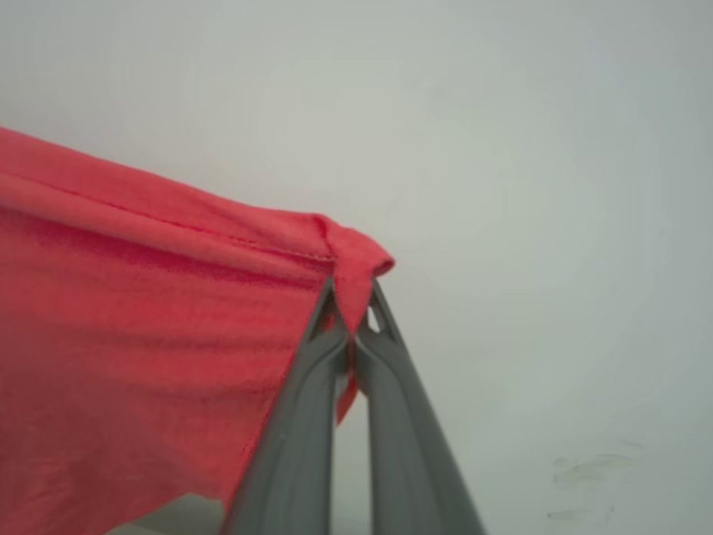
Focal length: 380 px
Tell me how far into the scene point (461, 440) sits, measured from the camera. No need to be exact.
16 inches.
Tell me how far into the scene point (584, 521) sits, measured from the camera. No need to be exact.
19 inches.
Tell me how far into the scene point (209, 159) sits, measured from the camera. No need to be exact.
12 inches.
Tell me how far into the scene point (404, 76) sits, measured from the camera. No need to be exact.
12 inches.
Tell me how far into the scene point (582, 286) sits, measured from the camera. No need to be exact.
13 inches.
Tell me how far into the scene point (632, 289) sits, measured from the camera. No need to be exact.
14 inches.
